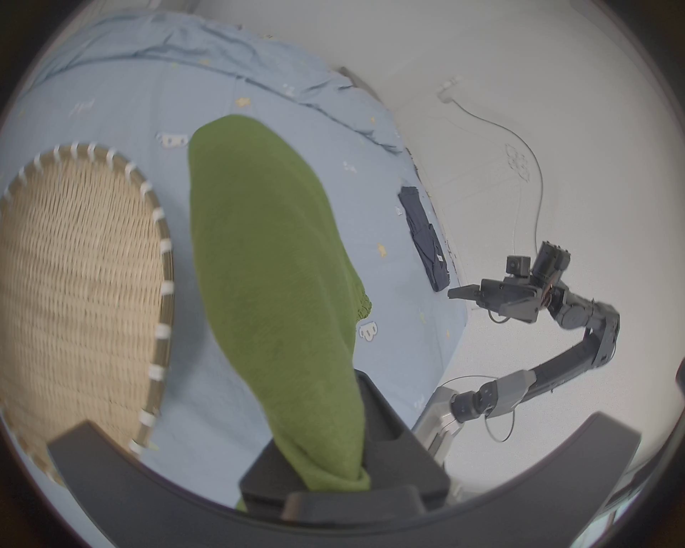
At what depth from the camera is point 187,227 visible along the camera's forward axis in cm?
17.2

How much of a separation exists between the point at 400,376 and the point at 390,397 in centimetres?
5.6

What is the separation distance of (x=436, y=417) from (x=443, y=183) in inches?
44.42

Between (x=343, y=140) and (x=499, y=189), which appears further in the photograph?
(x=499, y=189)

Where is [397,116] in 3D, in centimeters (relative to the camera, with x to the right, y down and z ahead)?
(39.2, -112.4, 103.9)

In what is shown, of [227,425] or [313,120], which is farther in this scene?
[313,120]

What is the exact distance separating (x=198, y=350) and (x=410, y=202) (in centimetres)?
77.4

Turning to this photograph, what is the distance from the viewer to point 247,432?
0.153 metres

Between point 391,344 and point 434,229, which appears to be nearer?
point 391,344

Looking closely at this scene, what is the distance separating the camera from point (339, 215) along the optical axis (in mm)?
368

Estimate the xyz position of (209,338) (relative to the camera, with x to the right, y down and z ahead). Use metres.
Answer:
(-0.141, 0.068, 0.163)

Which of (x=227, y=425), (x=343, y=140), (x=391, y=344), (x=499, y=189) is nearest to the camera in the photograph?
(x=227, y=425)

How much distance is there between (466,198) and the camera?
86.5 centimetres

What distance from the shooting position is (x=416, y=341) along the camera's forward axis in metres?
0.444

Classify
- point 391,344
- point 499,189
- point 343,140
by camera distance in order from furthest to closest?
point 499,189 → point 343,140 → point 391,344

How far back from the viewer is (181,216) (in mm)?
169

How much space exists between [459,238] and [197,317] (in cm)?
114.6

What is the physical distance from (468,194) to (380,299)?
3.002ft

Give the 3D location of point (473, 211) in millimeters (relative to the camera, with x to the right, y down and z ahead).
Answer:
(717, -343, 849)

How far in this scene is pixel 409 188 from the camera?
0.707m

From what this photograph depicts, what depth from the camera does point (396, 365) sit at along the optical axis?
0.365 metres

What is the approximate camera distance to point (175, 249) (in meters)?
0.159

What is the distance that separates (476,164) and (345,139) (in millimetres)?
804
